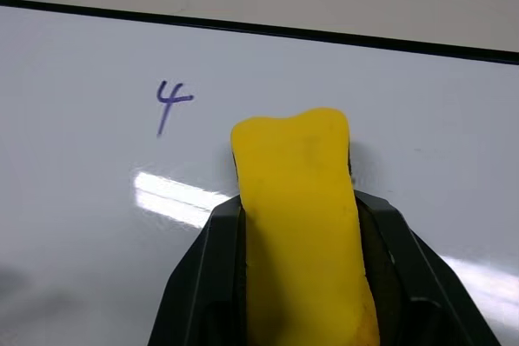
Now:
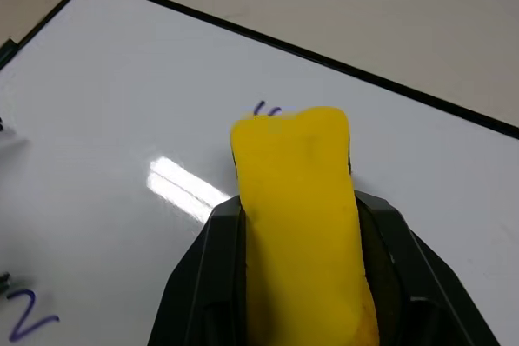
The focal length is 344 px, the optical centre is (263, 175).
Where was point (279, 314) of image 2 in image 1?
moved
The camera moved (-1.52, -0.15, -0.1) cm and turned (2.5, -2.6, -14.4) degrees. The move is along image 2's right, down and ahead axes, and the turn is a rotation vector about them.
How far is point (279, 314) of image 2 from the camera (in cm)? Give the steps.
In image 1: it moved, so can't triangulate
Estimated depth ≈ 7.7 cm
